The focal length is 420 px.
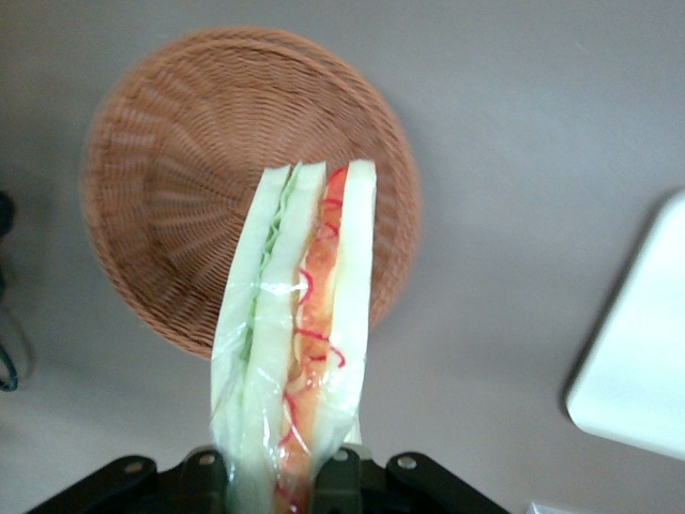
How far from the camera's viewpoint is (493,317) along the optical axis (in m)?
0.425

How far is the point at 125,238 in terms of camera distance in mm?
386

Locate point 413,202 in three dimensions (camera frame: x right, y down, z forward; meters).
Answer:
(0.056, -0.049, 0.341)

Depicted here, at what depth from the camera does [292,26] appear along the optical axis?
1.187ft

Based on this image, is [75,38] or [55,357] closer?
[75,38]

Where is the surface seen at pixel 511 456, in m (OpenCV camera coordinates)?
(0.188, 0.221, 0.469)

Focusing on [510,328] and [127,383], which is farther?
[127,383]

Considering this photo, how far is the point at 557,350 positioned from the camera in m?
0.431

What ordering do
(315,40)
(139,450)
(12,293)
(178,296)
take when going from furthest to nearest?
(139,450)
(12,293)
(178,296)
(315,40)

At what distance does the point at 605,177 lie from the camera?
0.382 metres

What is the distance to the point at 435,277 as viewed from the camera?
1.367 feet

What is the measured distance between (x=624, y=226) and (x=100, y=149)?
1.567 feet

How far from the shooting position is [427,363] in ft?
1.454

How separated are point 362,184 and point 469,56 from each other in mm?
271

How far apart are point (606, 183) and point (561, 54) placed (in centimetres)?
12.3

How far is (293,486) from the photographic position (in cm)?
11.7

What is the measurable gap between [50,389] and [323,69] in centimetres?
46.9

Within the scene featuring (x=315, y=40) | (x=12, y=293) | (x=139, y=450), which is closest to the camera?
(x=315, y=40)

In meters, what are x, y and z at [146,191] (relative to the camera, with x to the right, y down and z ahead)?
(-0.190, -0.068, 0.394)

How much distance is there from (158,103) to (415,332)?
1.059 ft

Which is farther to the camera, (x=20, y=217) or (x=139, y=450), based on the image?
(x=139, y=450)

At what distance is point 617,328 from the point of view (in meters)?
0.418

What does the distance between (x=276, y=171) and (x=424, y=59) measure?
256 mm
